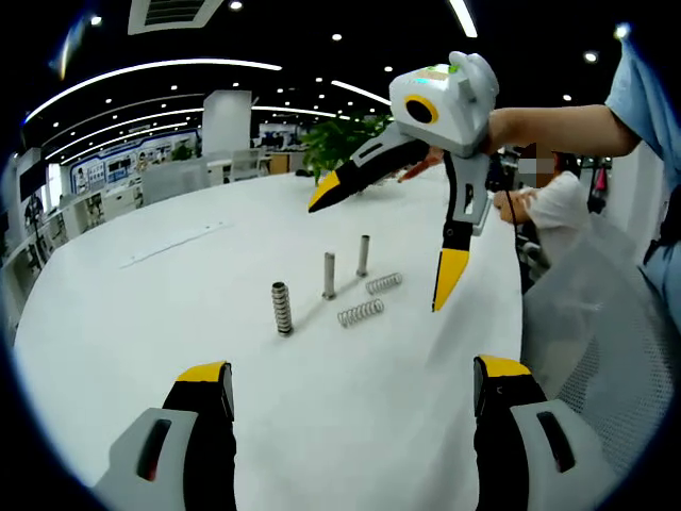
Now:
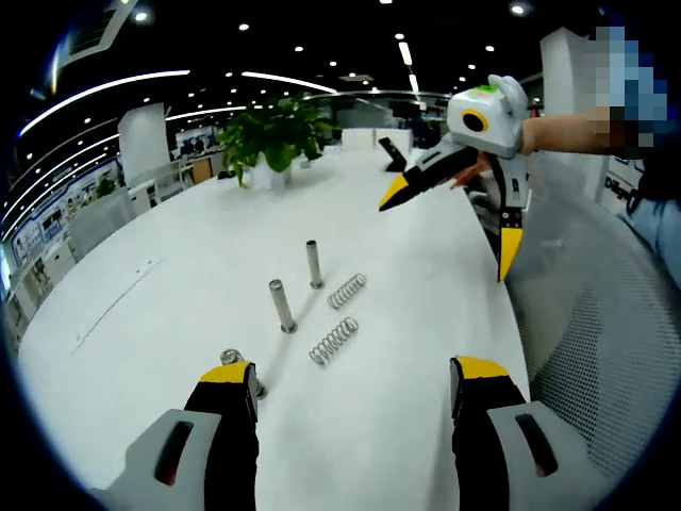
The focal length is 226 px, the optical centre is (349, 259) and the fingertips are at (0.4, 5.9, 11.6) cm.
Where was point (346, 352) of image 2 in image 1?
[368, 325]
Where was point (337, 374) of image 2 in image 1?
[356, 338]
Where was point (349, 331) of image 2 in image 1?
[375, 310]
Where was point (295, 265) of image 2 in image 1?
[347, 251]
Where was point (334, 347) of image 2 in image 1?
[359, 317]
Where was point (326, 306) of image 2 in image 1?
[363, 289]
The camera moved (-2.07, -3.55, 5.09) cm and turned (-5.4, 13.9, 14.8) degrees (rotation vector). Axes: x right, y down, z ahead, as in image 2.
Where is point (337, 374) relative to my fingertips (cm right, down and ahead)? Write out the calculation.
Same point in image 1: (356, 338)
Lens distortion: too large to triangulate
Depth ≈ 17.2 cm
Right of the camera ≈ -1.0 cm
Down from the camera ≈ 9.6 cm
From the fingertips = (right, down, depth) - fingertips = (-1.0, 9.6, 17.2) - (0.4, 5.9, 11.6) = (-1.4, 3.7, 5.6) cm
Between the fingers? no
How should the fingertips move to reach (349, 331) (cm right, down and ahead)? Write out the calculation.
Same point in image 1: (375, 310)
Lens distortion: small
Without the rotation = (375, 310) rotated by (5.4, -13.9, -14.8) degrees = (330, 287)
Disparity in y = 287 - 331 = -44 px
Pixels from centre = 287 - 259 = 28 px
Depth = (focal length * move down - pixels from centre * move ahead) / disparity = (226 * (-3.55) - 28 * 5.09) / (-44) = (-802.3 - 142.52) / (-44) = -944.82 / (-44) = 21.5 cm
Right of the camera ≈ 0.0 cm
Down from the camera ≈ 7.1 cm
From the fingertips = (right, down, depth) - fingertips = (0.0, 7.1, 21.5) - (0.4, 5.9, 11.6) = (-0.4, 1.2, 9.9) cm
Between the fingers? no
